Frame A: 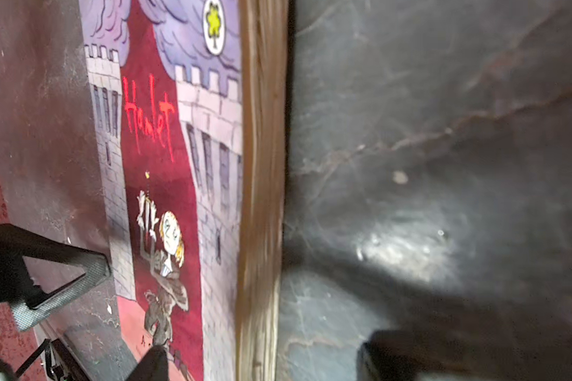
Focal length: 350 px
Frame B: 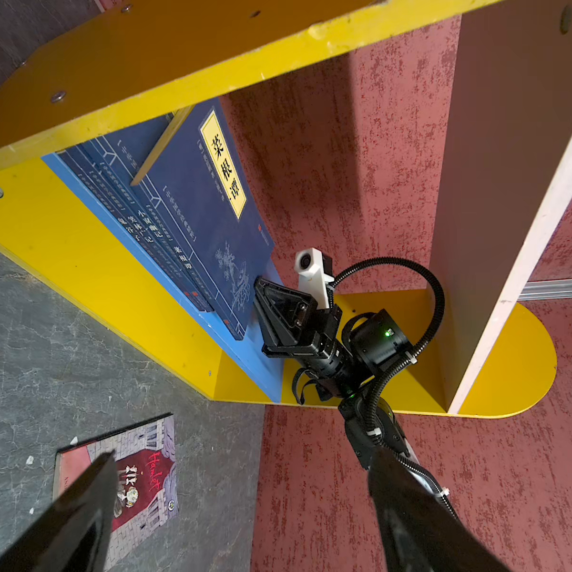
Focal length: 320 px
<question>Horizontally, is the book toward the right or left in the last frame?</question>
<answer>left</answer>
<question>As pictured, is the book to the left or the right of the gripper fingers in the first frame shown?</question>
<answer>left</answer>
